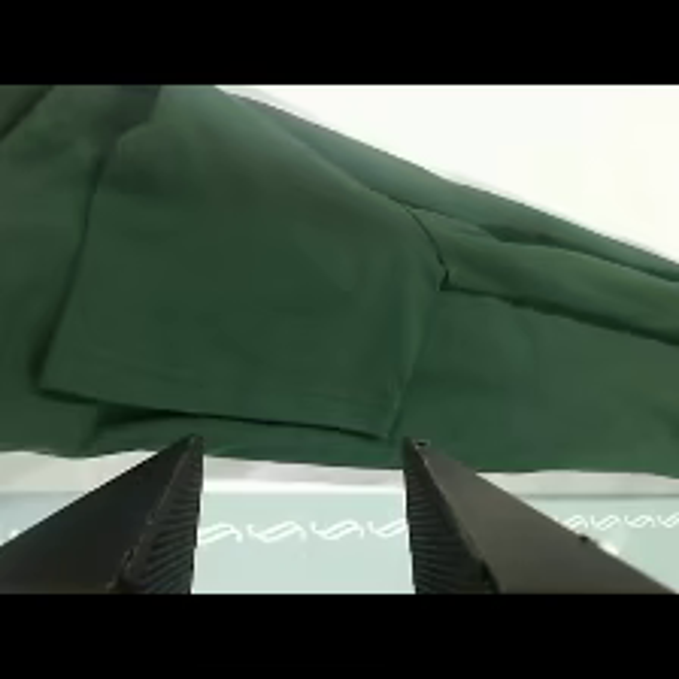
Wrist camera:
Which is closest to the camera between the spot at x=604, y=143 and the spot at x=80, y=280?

The spot at x=80, y=280.

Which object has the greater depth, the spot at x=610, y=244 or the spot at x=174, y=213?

The spot at x=610, y=244.

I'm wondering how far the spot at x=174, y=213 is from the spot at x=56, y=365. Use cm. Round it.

Approx. 8 centimeters.

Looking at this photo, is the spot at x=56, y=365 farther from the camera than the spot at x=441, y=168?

No.

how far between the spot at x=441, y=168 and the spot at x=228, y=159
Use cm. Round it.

Approx. 14 centimeters.

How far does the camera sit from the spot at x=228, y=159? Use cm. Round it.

Approx. 34 centimeters.

